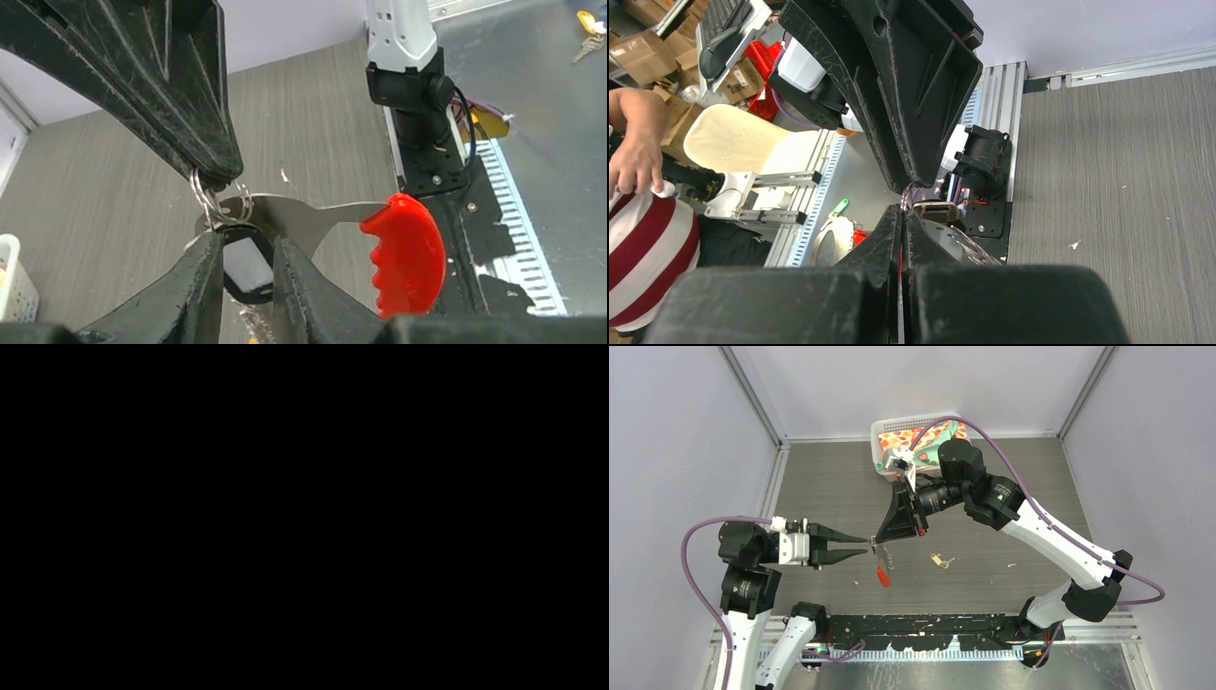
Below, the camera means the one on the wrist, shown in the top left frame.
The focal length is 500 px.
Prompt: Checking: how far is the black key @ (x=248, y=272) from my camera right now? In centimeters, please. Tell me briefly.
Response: Maybe 17.0 cm.

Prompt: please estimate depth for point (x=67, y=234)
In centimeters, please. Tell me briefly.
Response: Looks like 76.4 cm.

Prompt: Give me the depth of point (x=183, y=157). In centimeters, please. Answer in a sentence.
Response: I'd say 15.1 cm.

